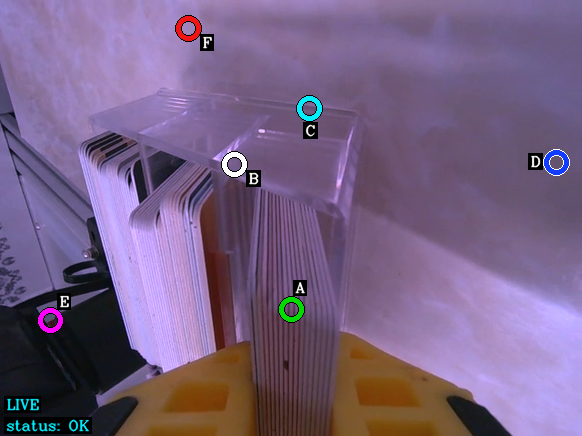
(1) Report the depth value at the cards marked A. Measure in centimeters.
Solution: 6.3 centimeters
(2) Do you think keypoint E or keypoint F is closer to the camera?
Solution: Keypoint F
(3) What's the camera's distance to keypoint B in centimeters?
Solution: 8.7 centimeters
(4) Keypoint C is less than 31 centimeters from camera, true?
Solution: Yes
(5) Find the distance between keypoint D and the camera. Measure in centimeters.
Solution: 8.6 centimeters
